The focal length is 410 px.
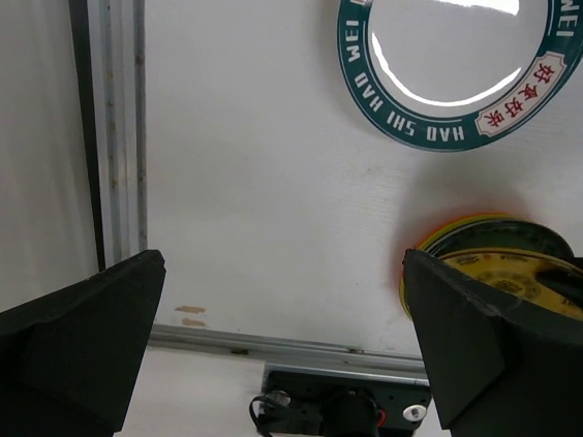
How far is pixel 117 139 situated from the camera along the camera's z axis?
0.361 m

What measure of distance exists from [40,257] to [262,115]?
10.75 inches

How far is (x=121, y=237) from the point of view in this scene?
410mm

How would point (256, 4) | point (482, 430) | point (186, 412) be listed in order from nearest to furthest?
point (482, 430), point (256, 4), point (186, 412)

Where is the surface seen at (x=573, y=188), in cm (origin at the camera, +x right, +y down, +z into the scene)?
(26.0, -2.8, 36.5)

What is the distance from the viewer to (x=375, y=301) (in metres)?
0.426

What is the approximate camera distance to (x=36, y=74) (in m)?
0.333

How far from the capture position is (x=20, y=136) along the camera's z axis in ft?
1.164

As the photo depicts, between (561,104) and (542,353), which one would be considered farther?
(561,104)

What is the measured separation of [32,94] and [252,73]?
18.9 cm

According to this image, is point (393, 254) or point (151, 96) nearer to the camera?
point (151, 96)

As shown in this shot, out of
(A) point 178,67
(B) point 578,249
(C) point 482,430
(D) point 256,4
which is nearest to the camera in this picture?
(C) point 482,430

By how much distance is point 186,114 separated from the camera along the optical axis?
0.340m

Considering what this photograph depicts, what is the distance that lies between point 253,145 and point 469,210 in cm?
21.0

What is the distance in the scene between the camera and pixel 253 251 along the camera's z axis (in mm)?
400

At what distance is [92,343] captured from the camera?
0.329 feet

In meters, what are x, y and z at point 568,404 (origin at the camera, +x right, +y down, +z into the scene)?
(0.042, 0.028, 0.061)

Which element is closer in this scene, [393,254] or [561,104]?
[561,104]

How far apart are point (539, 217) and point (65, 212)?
0.460 metres

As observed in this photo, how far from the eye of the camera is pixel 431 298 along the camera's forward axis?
0.120 m

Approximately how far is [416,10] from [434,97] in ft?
0.217

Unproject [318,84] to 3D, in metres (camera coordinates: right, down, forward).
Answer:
(0.022, -0.109, 0.327)

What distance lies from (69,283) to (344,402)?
331mm
